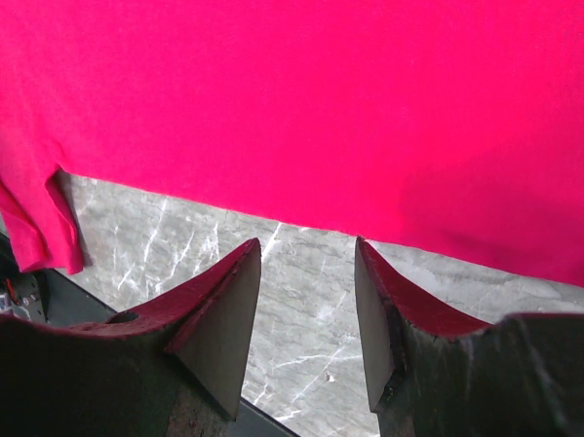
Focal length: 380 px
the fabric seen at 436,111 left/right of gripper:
right
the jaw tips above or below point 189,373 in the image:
above
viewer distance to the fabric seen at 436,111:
15.7 centimetres
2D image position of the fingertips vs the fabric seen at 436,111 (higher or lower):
lower
